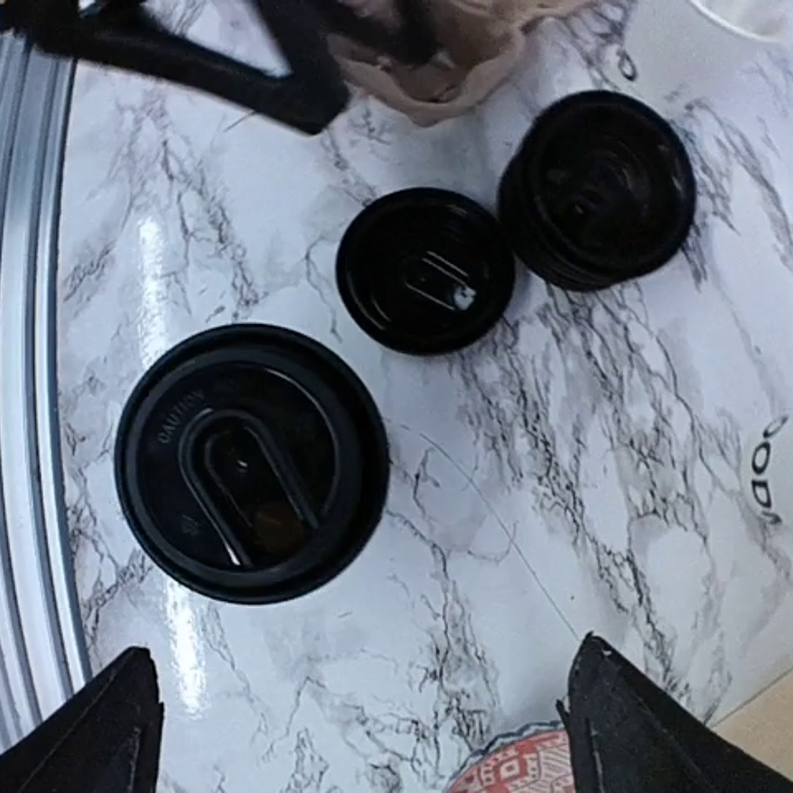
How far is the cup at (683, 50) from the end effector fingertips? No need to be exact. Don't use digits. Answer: three hundred thirty-four millimetres
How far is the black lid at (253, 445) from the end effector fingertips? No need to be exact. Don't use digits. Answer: eighty-five millimetres
